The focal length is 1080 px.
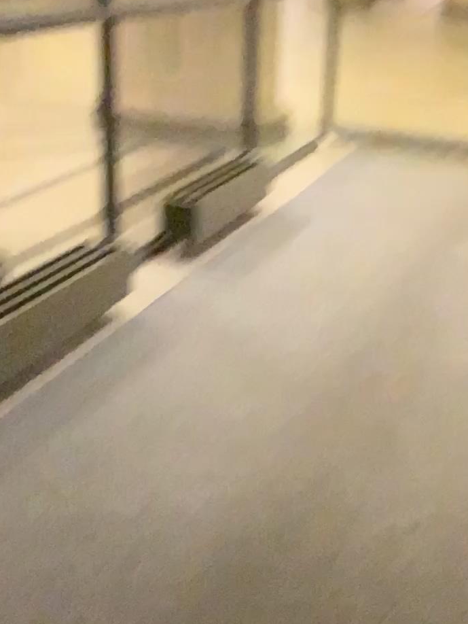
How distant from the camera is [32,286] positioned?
4.05m

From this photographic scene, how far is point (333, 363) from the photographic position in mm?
4144

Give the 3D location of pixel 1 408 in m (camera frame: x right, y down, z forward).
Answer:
(-0.77, 0.32, 3.65)

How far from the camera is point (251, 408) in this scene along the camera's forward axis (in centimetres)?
373

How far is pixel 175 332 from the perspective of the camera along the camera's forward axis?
442cm

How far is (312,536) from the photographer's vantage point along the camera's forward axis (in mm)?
2934

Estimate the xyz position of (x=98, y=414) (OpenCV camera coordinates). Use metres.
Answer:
(-0.45, 0.34, 3.64)

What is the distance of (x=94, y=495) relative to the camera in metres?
3.12

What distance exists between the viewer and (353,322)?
15.0 feet

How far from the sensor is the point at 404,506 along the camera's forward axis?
10.2 feet

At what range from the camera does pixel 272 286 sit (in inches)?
196
